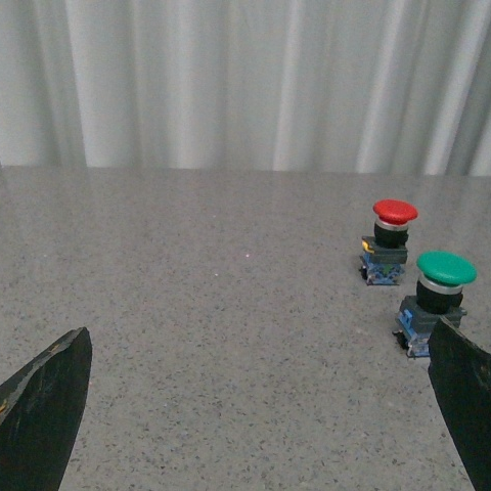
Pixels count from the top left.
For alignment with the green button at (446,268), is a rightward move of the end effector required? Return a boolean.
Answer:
true
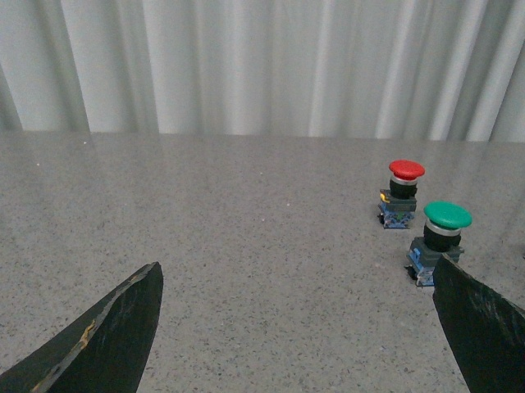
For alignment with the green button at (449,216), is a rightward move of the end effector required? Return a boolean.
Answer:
true
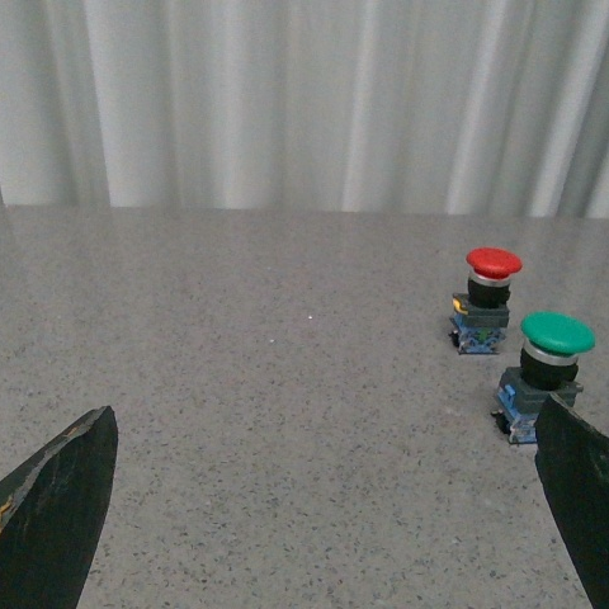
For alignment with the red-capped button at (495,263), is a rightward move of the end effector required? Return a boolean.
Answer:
true
